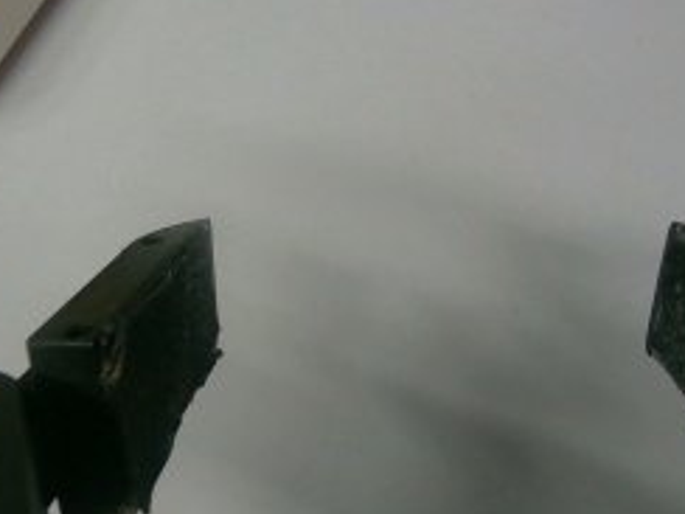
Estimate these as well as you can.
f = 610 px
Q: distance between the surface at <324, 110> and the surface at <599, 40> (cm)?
9.1 centimeters
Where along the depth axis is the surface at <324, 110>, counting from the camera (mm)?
191 millimeters
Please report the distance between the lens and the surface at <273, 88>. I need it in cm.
19.7 centimeters
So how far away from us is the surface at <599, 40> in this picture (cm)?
18.9 centimeters
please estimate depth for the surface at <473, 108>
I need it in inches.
7.3 inches
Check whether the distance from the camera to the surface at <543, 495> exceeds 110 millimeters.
Yes
